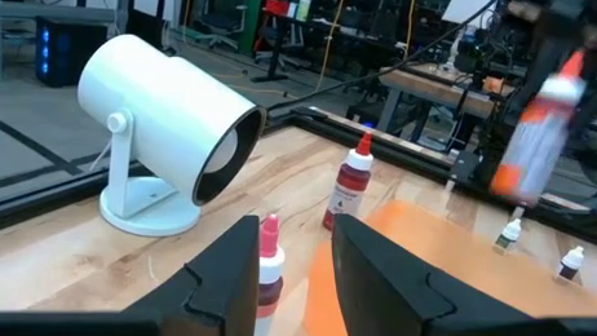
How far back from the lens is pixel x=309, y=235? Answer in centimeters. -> 47.4 cm.
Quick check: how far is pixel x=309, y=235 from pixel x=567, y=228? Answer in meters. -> 0.456 m.
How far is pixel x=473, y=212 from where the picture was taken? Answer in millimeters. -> 661 mm.
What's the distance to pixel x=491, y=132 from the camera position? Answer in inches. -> 27.1 in.
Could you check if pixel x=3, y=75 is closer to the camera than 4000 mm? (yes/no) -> Yes.
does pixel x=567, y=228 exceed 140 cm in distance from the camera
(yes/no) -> No.
